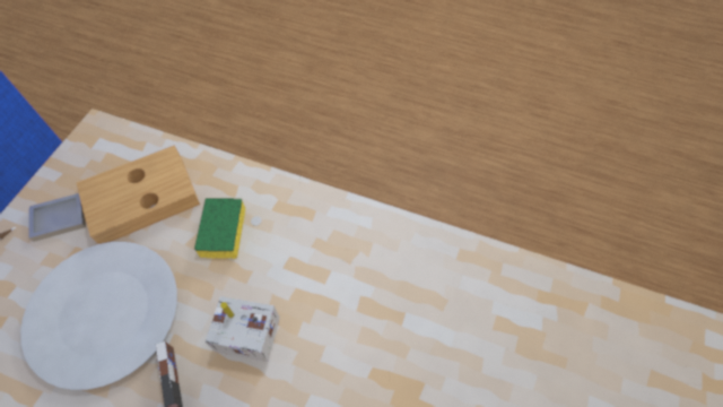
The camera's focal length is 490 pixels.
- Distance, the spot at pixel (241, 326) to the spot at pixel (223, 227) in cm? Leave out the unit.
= 21
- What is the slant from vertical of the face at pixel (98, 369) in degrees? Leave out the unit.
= 77
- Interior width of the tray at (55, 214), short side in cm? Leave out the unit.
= 6
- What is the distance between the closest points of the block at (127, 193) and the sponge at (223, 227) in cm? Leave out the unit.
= 2
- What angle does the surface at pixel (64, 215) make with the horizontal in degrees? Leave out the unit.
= 0
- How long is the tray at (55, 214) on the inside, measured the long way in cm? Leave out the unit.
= 8
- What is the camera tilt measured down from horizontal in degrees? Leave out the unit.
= 59
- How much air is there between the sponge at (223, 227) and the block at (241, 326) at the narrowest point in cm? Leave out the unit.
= 10
